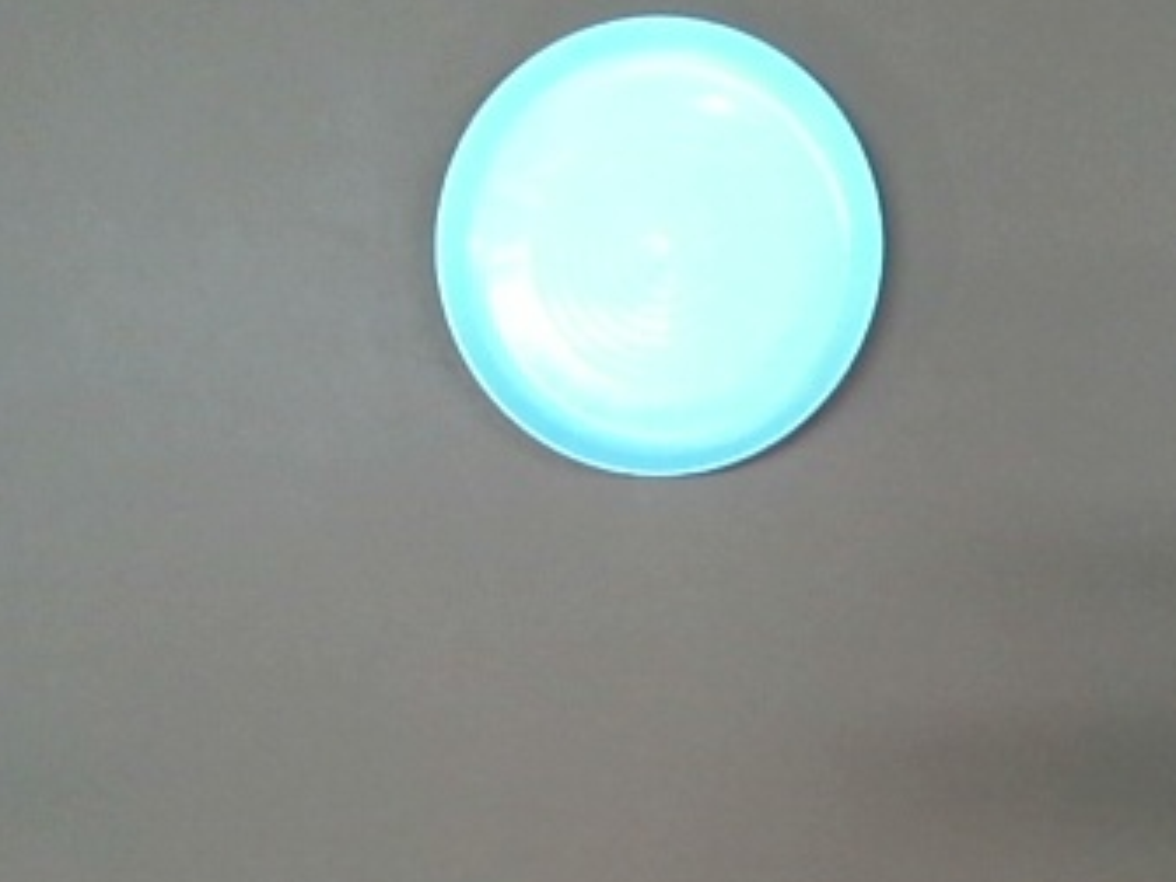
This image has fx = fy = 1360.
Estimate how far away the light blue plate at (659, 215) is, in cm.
55.3
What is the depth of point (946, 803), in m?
0.61
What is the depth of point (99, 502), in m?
0.61
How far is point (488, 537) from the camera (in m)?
0.60
